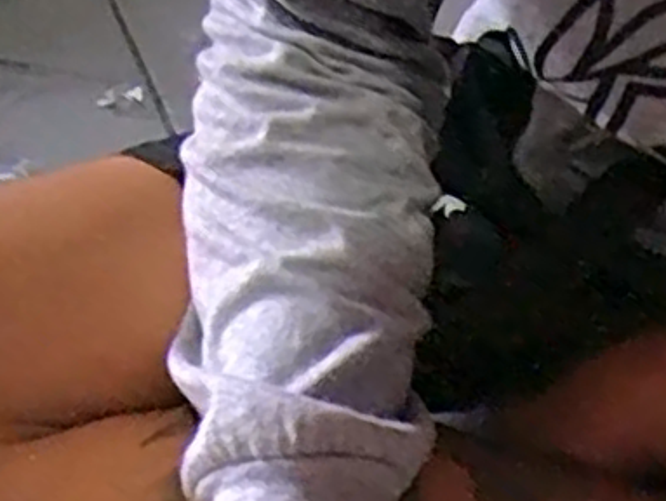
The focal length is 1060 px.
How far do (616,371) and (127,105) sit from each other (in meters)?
0.36

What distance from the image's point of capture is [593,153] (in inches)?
16.04

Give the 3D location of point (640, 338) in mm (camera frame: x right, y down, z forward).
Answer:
(114, 32, 403)

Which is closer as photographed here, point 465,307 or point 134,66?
point 465,307

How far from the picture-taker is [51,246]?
1.216ft

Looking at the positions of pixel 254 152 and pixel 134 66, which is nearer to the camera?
pixel 254 152

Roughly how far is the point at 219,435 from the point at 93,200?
13.4 cm

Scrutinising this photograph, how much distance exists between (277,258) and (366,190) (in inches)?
1.67

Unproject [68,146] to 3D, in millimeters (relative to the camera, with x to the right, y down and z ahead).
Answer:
(-156, -61, 615)

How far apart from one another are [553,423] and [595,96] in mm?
133

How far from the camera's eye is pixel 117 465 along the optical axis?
33.0cm

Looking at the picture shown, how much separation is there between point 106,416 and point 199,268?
0.06m

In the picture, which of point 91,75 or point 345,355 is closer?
point 345,355

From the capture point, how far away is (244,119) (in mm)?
362

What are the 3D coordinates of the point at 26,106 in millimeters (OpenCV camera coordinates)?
(-184, -86, 623)

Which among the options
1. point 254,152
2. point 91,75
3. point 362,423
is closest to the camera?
point 362,423

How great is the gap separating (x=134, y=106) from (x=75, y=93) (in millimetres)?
40

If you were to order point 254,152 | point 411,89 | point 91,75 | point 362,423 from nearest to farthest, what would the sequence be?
point 362,423 → point 254,152 → point 411,89 → point 91,75

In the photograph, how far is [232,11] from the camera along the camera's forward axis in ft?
1.25

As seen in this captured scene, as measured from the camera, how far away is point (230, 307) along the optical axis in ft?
1.09

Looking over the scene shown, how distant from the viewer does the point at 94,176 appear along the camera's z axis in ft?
1.33

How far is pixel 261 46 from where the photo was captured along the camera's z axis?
0.37m

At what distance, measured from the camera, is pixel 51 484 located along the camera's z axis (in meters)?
0.32
